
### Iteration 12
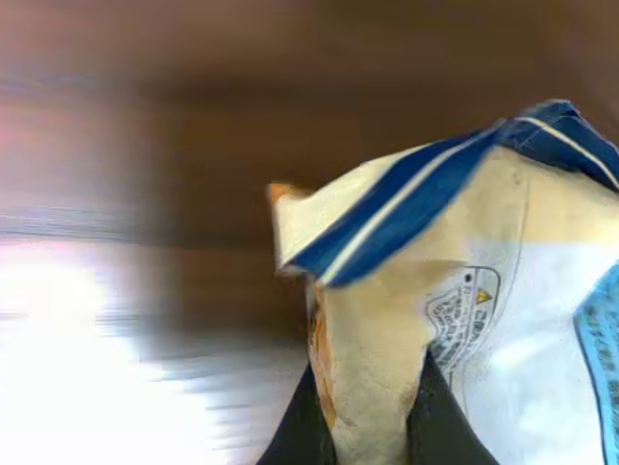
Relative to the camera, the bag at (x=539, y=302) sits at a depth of 10cm.
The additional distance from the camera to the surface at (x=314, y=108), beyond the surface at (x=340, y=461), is 3cm.
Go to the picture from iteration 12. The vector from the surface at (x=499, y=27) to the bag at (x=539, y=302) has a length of 6cm.
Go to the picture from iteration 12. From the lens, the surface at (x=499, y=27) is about 10cm away.

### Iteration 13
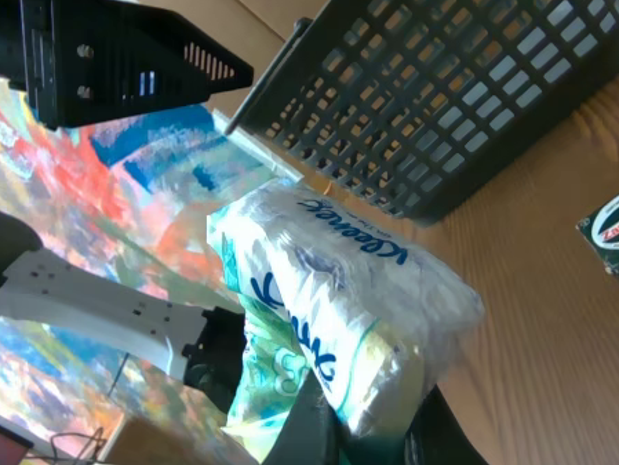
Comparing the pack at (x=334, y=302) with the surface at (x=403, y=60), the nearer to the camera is the pack at (x=334, y=302).
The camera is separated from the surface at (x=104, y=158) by 107cm.
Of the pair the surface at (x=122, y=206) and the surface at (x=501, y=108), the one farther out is the surface at (x=122, y=206).

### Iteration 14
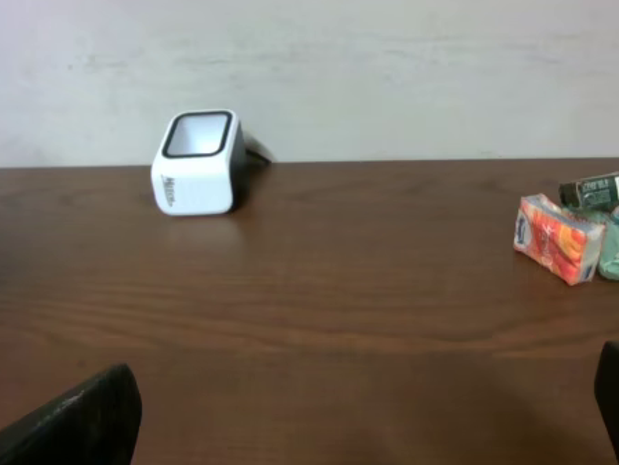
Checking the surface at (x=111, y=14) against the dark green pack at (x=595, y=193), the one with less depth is the dark green pack at (x=595, y=193).
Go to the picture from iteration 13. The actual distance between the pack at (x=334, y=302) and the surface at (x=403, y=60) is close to 43cm.
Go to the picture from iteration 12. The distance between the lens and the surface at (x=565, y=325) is 10cm.
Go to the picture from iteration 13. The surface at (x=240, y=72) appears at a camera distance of 34cm.
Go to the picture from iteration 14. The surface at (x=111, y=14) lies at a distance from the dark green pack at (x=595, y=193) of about 59cm.
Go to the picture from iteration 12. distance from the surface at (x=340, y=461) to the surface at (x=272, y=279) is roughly 4cm
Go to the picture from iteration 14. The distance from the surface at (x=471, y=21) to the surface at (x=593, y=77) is 16cm.
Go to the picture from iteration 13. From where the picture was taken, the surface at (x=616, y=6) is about 40cm away.
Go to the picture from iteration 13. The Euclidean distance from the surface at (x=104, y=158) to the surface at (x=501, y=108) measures 90cm.
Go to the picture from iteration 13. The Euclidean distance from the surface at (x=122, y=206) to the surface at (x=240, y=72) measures 89cm.
